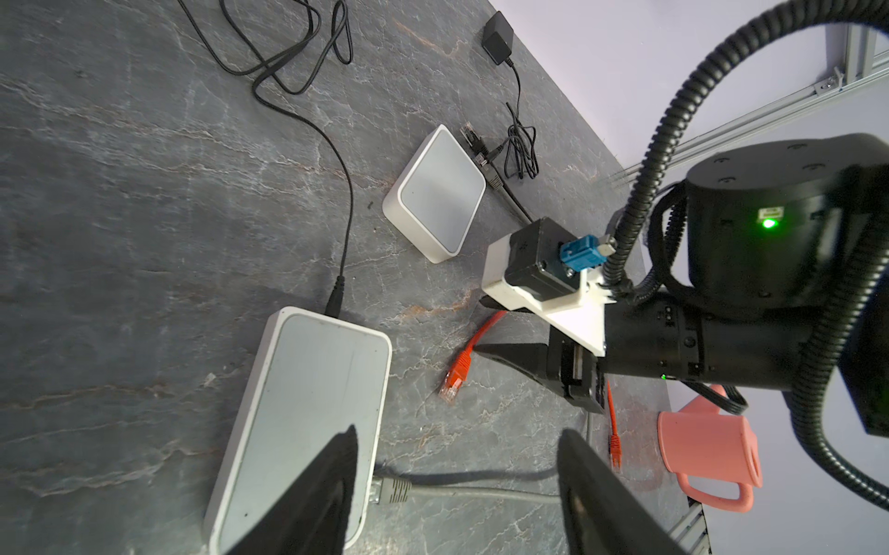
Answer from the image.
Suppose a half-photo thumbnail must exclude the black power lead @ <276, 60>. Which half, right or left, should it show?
Right.
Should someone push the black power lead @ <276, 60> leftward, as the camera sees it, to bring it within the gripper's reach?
No.
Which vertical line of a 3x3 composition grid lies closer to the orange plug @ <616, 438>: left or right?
Right.
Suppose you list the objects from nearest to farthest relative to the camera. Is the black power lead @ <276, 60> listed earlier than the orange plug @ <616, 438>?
Yes.
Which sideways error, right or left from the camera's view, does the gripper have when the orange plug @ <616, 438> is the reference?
Left.
